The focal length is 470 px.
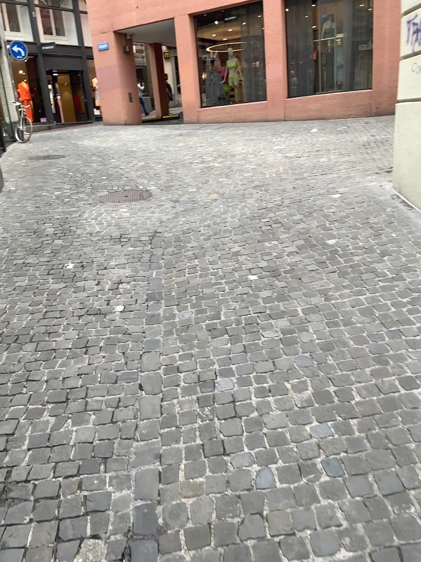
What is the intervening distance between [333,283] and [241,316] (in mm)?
715

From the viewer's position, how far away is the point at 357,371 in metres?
2.37

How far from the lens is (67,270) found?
13.3 ft

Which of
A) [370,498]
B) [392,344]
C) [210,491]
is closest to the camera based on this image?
[370,498]

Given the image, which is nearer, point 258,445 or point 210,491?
point 210,491

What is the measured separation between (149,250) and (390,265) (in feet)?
7.00

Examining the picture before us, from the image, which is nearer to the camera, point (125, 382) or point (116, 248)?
point (125, 382)

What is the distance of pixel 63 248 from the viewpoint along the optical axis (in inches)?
181

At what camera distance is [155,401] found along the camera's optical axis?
237cm

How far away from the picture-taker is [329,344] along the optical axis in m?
2.61

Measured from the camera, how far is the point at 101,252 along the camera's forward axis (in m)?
4.42

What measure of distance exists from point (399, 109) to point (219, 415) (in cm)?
349

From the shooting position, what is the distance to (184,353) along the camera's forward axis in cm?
274

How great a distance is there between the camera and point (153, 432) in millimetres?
2166

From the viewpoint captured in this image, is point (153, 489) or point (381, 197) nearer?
point (153, 489)

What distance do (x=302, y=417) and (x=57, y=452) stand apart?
3.67 ft

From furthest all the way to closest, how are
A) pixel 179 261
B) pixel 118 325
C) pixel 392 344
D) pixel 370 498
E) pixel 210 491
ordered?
pixel 179 261 > pixel 118 325 > pixel 392 344 > pixel 210 491 > pixel 370 498

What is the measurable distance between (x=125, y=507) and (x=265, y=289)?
1850mm

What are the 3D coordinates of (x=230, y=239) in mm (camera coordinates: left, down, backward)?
(-193, -330, -4352)

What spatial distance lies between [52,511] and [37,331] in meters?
1.50

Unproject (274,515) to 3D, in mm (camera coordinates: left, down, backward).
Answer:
(-234, 872, -1692)

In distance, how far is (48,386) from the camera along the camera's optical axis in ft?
8.38

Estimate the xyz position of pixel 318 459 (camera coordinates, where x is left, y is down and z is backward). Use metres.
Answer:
(-0.44, 0.75, -1.90)
